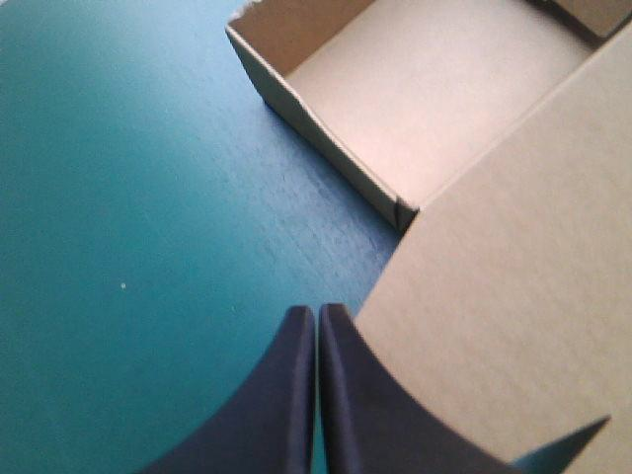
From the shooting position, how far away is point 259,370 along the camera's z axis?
86 millimetres

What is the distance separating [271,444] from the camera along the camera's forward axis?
0.209 feet

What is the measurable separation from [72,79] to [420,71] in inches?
12.21

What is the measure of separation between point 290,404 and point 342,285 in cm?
30.8

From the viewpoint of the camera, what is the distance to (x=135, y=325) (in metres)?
0.388

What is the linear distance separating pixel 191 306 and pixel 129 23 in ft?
0.884

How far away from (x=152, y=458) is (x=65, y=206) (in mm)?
216

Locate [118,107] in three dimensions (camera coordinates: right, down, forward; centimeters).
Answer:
(-17.1, -9.4, 43.6)

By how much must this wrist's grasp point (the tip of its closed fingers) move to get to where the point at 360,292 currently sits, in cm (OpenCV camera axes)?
(3.6, 3.1, 25.7)

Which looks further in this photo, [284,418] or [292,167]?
[292,167]

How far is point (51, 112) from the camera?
443 mm

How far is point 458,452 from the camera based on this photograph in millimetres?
61

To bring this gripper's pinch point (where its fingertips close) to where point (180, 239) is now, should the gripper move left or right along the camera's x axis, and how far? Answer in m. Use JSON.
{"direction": "left", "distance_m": 0.110}

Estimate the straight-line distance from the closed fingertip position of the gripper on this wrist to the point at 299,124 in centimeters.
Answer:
27.7

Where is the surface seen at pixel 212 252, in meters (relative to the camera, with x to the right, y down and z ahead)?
(-0.080, 0.032, 0.396)

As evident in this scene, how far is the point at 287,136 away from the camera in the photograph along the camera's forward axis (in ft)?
1.352

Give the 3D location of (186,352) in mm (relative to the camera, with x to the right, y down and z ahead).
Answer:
(-98, 109, 382)

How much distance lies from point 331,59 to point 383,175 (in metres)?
0.112

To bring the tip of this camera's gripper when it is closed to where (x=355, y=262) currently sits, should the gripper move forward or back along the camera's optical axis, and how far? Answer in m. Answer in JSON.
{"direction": "forward", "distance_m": 0.263}

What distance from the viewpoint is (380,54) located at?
0.414 meters

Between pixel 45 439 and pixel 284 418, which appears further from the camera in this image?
pixel 45 439

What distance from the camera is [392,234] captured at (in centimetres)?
38.3

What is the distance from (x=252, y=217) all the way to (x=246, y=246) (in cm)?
2.4

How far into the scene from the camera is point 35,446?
14.62 inches
